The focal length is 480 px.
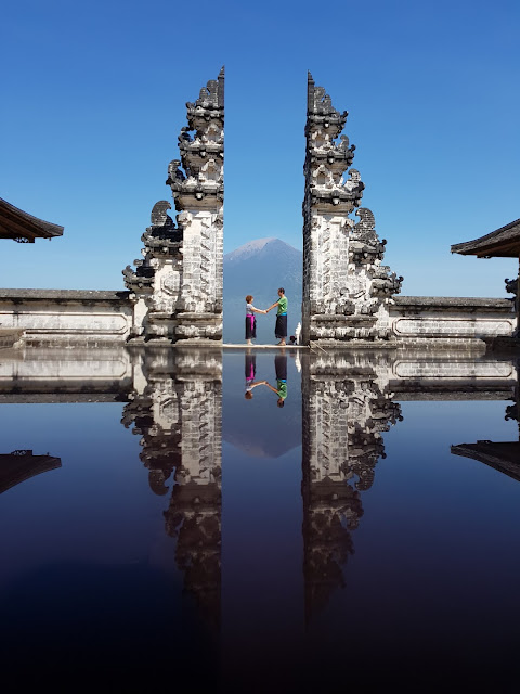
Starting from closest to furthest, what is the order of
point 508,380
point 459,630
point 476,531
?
point 459,630 < point 476,531 < point 508,380

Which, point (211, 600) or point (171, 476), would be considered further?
point (171, 476)

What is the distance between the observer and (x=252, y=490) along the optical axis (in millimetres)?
2008

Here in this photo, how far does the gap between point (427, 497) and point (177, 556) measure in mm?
1081

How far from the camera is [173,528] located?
1.60 metres

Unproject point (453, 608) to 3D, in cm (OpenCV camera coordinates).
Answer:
(46, 62, 114)

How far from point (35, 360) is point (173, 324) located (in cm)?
457

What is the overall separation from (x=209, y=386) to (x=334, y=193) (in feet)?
30.8

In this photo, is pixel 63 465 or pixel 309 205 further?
pixel 309 205

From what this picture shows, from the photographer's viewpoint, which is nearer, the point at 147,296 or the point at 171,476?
the point at 171,476

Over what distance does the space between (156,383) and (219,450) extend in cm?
290

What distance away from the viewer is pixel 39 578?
4.18ft

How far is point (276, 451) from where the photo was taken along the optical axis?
2654 millimetres

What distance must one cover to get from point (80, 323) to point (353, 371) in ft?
29.4

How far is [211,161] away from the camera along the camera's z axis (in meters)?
12.7

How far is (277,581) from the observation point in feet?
4.09

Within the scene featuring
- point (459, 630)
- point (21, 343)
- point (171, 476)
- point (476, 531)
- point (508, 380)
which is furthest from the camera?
point (21, 343)

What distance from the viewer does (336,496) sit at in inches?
76.3

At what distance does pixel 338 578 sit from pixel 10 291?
14048 mm

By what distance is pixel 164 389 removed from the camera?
4840mm

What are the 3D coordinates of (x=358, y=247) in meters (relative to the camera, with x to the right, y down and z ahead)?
(2.75, -2.78, 13.39)

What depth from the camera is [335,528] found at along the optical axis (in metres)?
1.62

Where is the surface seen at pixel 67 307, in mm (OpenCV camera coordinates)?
(-5346, -1099, 13273)
